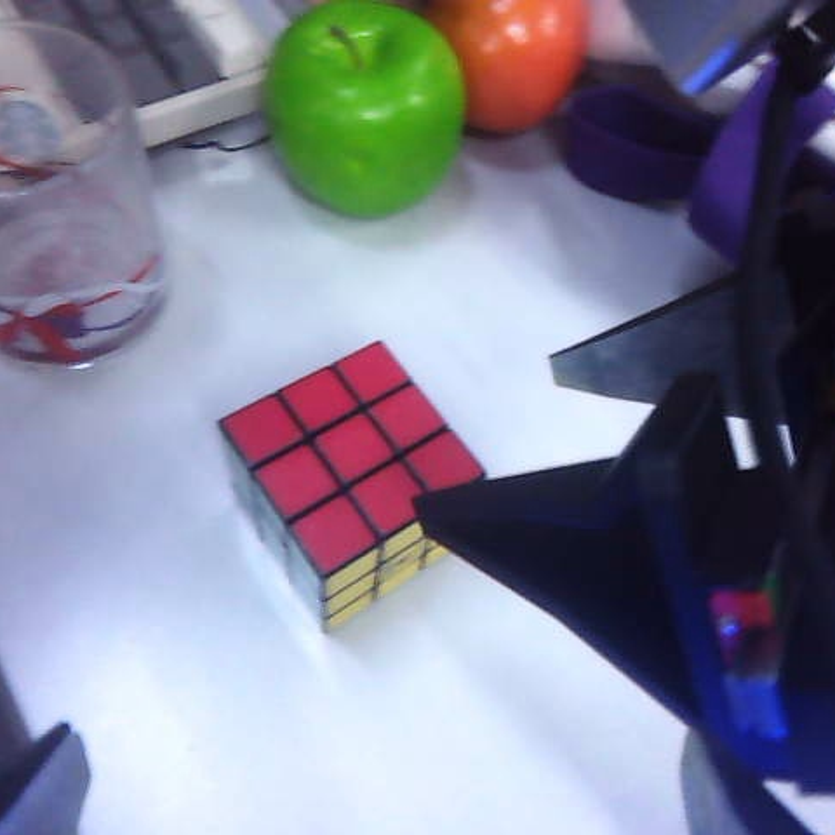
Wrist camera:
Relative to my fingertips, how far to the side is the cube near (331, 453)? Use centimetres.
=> left 2.8 centimetres
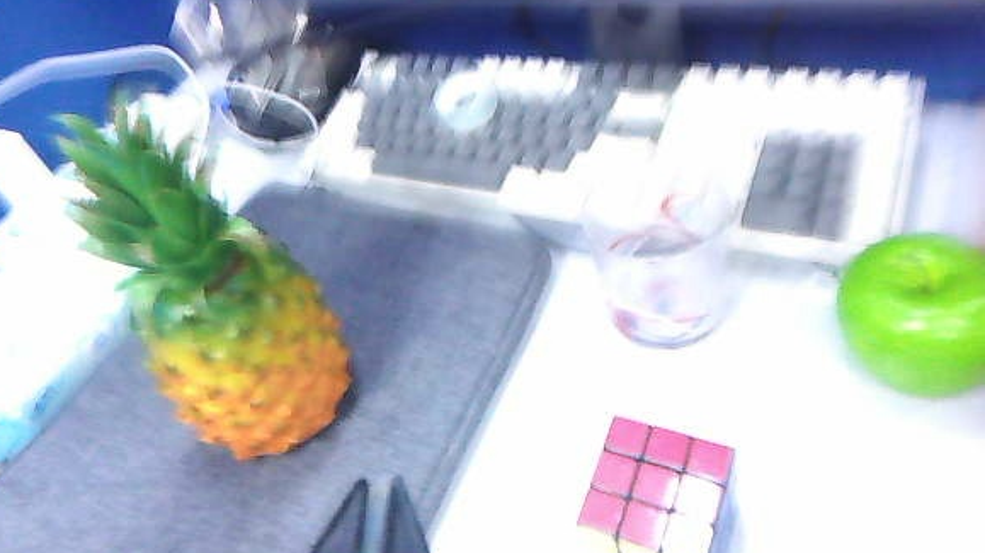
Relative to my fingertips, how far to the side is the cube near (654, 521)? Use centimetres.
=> right 9.4 centimetres
